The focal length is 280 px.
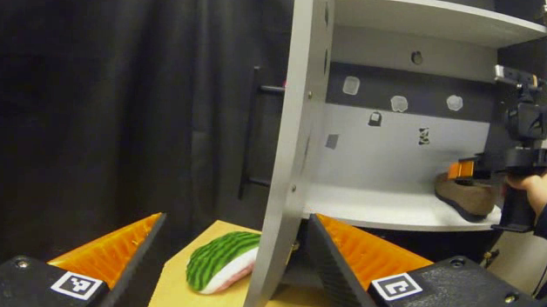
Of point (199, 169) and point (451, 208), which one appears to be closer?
point (451, 208)

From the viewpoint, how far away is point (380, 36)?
0.628 meters

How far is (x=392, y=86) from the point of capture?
0.664m

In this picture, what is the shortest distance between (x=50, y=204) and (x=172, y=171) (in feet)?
1.298

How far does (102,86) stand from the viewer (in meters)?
0.458

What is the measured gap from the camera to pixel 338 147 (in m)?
0.745

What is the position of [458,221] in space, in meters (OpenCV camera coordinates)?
(0.353, 0.170, 0.438)

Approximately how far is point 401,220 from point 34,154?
657 mm

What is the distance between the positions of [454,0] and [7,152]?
105.7 centimetres

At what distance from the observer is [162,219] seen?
148mm

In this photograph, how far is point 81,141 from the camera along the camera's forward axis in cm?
44.3

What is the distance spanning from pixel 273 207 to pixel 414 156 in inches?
23.64

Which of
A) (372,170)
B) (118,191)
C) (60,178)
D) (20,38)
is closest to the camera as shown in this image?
(20,38)

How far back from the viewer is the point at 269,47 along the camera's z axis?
0.716 metres

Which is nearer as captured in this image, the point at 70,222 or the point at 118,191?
the point at 70,222

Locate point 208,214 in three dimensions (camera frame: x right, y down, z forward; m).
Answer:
(-0.213, 0.244, 0.920)

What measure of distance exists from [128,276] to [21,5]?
45.0cm

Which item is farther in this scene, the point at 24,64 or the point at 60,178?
the point at 60,178

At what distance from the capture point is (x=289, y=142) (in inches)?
8.78

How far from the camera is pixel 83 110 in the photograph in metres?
0.430

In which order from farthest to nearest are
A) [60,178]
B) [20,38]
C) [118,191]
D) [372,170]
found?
[372,170]
[118,191]
[60,178]
[20,38]

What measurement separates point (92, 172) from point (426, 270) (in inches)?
23.02

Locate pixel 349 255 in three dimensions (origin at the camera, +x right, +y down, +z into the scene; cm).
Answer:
(3.5, 5.4, 11.7)
